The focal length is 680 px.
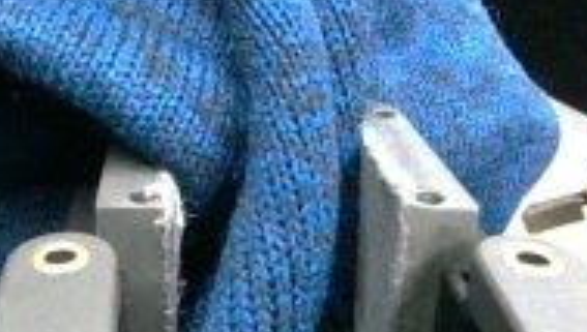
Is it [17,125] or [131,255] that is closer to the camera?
[131,255]

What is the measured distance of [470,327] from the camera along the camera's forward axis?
7.8cm

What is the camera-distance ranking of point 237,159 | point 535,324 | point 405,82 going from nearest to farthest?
point 535,324 → point 237,159 → point 405,82

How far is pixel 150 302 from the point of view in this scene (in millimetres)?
80

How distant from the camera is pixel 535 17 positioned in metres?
1.238

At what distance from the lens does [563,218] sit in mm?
486

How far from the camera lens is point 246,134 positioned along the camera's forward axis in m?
0.089

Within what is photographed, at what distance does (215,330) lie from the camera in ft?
0.272

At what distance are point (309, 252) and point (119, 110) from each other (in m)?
0.029

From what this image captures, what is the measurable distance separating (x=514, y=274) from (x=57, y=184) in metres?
0.064

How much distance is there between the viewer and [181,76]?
0.085 meters

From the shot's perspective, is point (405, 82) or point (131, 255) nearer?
point (131, 255)

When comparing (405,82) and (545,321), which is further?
(405,82)

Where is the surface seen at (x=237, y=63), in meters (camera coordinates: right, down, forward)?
(-0.008, -0.014, 0.088)

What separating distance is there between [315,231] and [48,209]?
0.132ft

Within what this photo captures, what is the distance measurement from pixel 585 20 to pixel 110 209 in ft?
4.075

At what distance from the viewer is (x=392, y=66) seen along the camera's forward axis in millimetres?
118

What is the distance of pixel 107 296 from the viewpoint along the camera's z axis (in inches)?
2.59

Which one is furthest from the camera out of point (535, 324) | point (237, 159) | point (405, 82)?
point (405, 82)

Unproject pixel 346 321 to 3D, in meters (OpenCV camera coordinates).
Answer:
(0.007, 0.021, 0.098)

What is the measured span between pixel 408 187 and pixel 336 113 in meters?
0.016

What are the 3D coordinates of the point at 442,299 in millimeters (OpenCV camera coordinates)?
(17, 15, 83)
